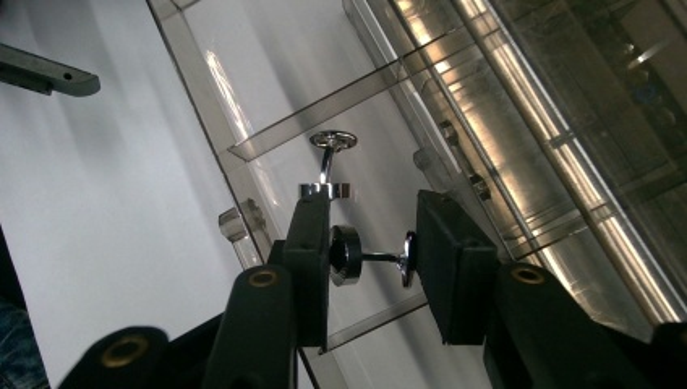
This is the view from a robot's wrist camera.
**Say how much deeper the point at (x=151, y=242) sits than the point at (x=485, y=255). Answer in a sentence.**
Along the optical axis, the point at (x=151, y=242) lies beyond the point at (x=485, y=255) by 5.1 inches.

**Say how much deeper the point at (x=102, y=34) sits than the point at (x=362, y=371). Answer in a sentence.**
Along the optical axis, the point at (x=102, y=34) lies beyond the point at (x=362, y=371) by 1.6 inches.

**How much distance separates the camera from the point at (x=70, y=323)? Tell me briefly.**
The point at (x=70, y=323) sits 7.8 inches from the camera.

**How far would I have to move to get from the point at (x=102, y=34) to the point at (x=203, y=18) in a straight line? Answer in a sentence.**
As the crow flies, the point at (x=102, y=34) to the point at (x=203, y=18) is 2.6 inches.

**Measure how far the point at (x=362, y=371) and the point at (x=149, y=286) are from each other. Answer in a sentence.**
The straight-line distance between the point at (x=362, y=371) and the point at (x=149, y=286) is 5.0 inches.

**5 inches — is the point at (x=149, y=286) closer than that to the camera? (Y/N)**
N

